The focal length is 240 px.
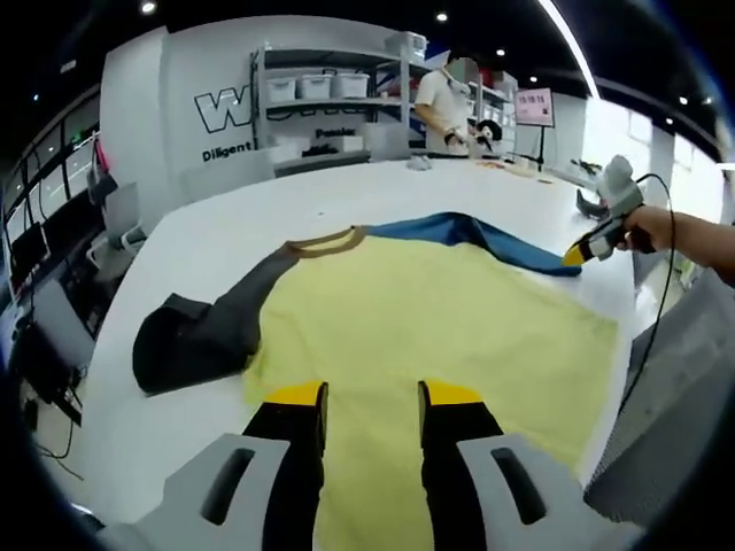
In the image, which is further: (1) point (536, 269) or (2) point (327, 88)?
(2) point (327, 88)

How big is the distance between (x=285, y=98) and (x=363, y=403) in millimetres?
2265

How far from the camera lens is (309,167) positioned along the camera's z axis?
89.59 inches

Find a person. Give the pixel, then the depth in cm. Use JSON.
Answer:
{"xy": [442, 103], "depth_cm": 131.1}

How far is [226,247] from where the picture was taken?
387mm

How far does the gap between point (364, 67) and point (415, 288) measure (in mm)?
3208

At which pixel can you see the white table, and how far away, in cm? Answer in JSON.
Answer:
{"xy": [207, 235], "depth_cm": 44.3}

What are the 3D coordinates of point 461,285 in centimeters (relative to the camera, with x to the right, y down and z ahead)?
(10.6, 1.2, 27.8)

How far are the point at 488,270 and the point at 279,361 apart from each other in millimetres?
275

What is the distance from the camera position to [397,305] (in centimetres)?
25.2

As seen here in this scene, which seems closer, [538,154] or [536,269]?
[536,269]

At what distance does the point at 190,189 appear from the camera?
78.7 cm

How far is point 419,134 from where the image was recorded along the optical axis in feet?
9.897

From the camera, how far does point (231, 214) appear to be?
0.557 meters

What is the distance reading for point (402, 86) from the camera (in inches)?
80.10

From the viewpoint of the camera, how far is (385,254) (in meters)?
0.343

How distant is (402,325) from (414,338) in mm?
19

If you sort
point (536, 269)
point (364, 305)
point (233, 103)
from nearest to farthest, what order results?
point (364, 305)
point (536, 269)
point (233, 103)

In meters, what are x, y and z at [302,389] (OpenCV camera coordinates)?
(-0.031, 0.050, 0.095)
